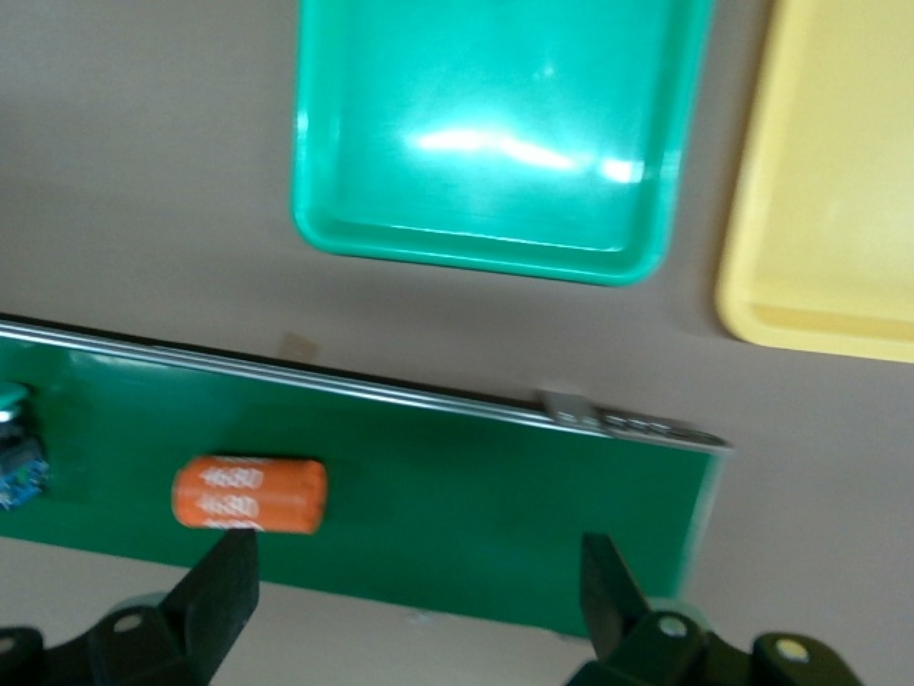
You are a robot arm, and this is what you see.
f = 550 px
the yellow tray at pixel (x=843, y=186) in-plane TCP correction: 27.2 centimetres right, 14.2 centimetres up
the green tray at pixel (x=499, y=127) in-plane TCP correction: 3.9 centimetres right, 18.1 centimetres up
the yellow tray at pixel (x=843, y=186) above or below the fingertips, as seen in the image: above
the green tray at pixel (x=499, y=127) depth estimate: 37.3 centimetres
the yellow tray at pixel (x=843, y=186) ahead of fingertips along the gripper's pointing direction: 22.2 centimetres
